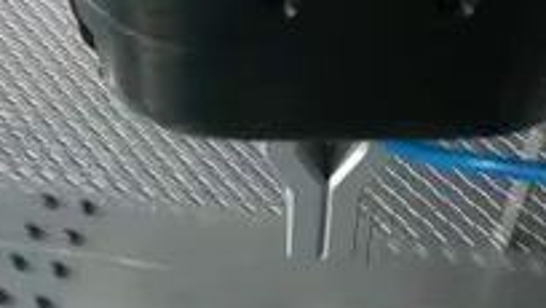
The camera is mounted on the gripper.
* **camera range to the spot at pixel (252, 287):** 55.2 cm
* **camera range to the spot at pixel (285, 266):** 56.7 cm
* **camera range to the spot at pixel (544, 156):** 65.3 cm
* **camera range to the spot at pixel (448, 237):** 59.0 cm
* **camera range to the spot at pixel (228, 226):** 59.4 cm
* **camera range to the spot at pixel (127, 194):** 61.5 cm
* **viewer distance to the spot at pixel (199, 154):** 65.0 cm
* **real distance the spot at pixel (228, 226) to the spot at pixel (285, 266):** 5.6 cm
